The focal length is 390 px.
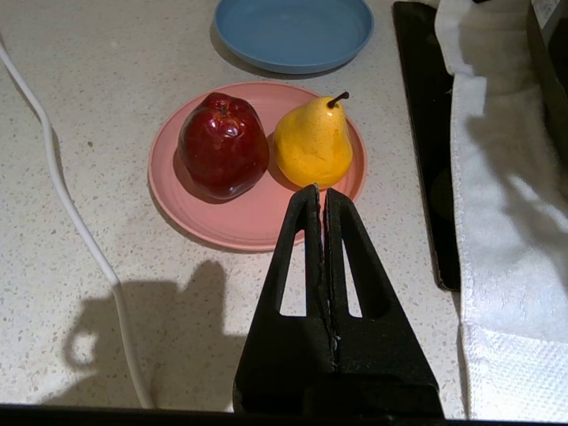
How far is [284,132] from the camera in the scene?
32.6cm

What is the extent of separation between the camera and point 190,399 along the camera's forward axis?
263 mm

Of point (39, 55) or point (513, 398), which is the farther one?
point (39, 55)

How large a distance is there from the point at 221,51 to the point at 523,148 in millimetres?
361

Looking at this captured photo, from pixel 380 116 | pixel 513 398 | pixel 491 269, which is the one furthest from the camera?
pixel 380 116

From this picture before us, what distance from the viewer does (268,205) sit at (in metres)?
0.35

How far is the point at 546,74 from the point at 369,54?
20.2cm

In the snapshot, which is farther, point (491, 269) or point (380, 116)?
point (380, 116)

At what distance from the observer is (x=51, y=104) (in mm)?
412

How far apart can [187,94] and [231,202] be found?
0.16m

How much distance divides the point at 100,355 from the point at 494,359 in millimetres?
290

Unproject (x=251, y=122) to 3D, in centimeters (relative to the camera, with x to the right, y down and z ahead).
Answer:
(-2.5, -6.9, 29.7)

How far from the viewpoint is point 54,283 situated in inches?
11.98

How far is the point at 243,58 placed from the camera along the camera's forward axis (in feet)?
1.47

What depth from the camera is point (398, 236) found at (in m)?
0.34

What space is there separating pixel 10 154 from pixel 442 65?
493 mm

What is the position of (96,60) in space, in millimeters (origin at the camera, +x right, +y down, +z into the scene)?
(-223, -182, 457)

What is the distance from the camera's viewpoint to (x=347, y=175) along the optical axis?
1.195 ft

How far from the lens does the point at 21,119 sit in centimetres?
39.9

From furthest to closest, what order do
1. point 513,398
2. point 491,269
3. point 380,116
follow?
point 380,116
point 491,269
point 513,398

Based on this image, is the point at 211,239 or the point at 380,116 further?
the point at 380,116

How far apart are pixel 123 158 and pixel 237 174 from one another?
143mm

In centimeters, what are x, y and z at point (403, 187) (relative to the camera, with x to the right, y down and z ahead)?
(11.6, -2.5, 37.7)
